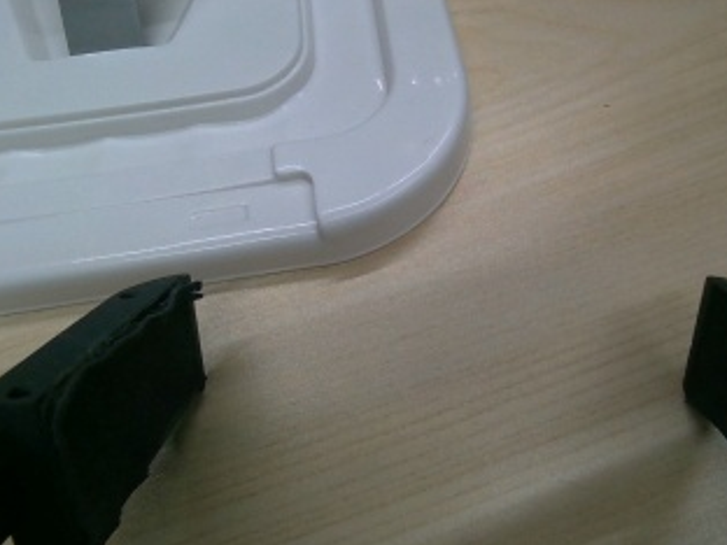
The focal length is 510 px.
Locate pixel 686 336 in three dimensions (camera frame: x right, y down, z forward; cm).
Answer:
(6.6, 1.3, 9.9)

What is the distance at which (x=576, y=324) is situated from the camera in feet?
0.332

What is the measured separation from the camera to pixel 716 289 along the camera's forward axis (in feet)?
0.245

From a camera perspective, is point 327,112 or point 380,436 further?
point 327,112

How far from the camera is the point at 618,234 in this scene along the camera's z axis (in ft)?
0.359

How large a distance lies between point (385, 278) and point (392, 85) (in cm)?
4.6

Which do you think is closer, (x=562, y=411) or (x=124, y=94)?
(x=562, y=411)

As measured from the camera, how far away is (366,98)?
4.75 inches

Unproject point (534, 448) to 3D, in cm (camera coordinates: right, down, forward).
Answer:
(3.2, 3.3, 9.2)

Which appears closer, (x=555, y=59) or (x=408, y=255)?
(x=408, y=255)

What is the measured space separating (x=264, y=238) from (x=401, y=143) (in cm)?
3.6

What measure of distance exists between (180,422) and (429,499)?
0.049 metres

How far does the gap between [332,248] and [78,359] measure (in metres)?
0.053

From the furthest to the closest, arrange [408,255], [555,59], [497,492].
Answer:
[555,59]
[408,255]
[497,492]

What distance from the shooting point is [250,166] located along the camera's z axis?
4.36 inches

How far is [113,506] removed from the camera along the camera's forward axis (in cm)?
6.6

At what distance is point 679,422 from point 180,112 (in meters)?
0.124

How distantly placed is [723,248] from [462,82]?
6.9cm

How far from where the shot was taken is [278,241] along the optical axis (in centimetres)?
10.3

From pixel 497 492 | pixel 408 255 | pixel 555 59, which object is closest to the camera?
pixel 497 492

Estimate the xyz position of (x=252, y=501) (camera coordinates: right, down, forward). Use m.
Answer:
(-0.019, 0.041, 0.091)

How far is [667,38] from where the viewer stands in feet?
0.441

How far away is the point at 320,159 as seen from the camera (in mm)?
109
